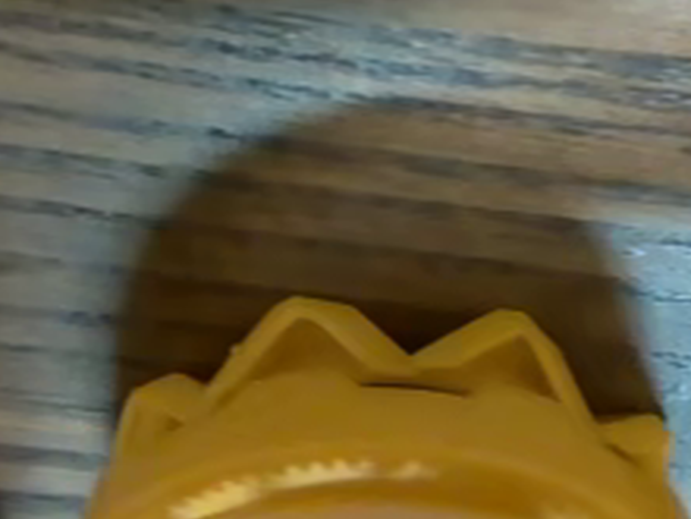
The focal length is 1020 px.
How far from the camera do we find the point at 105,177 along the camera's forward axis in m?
0.07

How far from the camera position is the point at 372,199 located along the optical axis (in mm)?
74

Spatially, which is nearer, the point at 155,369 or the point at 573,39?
the point at 573,39

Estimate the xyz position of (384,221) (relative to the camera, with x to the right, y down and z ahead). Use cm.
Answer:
(0.3, -0.3, 7.5)

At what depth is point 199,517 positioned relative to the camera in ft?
0.22

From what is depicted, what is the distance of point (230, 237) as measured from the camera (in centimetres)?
7.7

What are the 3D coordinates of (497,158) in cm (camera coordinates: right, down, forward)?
(1.1, -0.7, 7.0)

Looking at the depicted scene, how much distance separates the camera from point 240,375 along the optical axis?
78 millimetres

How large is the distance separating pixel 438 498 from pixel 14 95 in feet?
0.13

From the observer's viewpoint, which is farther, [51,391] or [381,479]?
[51,391]

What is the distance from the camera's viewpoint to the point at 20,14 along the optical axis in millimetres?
68

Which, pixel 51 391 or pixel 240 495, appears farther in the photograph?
pixel 51 391

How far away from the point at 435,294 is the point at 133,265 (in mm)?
23

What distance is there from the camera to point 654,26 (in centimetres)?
6.3

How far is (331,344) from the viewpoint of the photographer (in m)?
0.08

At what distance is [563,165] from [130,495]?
3.7 cm

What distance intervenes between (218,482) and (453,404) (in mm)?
16

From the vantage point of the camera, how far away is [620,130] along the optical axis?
6.8 centimetres

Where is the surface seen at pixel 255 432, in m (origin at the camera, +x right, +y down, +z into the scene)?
(-0.006, 0.011, 0.070)
